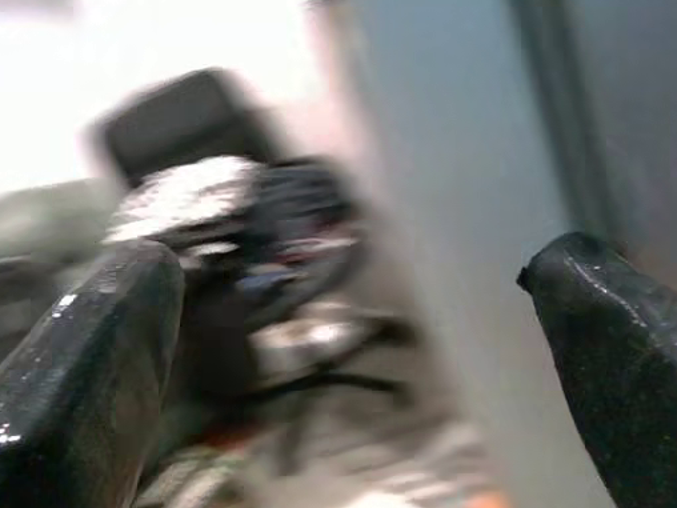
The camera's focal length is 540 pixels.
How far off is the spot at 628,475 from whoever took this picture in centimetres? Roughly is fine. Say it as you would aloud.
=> Seven centimetres.
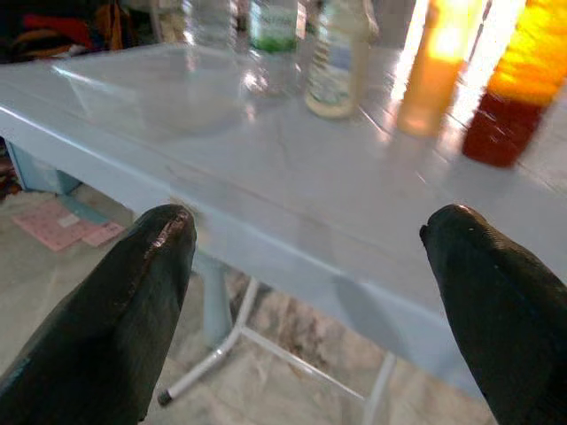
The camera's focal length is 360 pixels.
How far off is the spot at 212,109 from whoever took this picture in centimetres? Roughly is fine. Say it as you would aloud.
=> Thirty-seven centimetres.
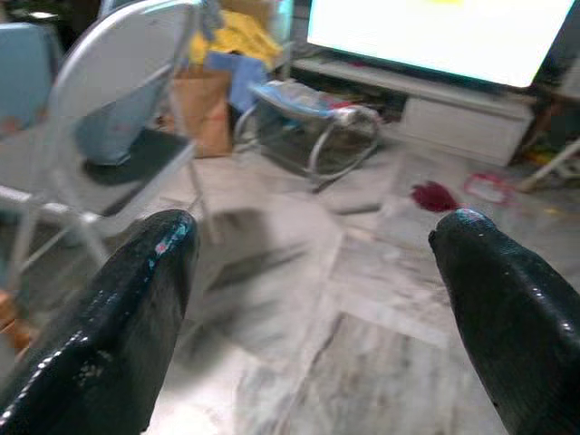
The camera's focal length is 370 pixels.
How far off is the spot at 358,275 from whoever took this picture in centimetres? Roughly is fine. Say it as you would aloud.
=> One hundred sixteen centimetres.
